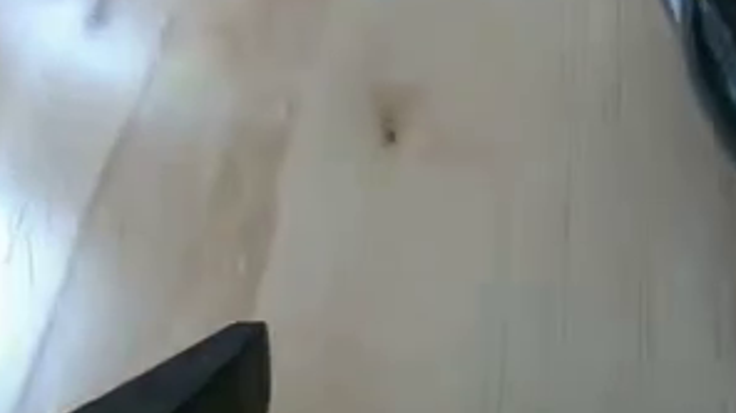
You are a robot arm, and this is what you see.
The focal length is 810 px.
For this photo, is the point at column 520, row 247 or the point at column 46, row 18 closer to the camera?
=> the point at column 520, row 247
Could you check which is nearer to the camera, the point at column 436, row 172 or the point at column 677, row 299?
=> the point at column 677, row 299
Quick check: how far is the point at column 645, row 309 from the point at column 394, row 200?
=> 4.4 centimetres
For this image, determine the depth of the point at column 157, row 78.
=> 17.4 centimetres
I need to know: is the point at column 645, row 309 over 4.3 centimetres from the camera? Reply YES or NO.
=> YES
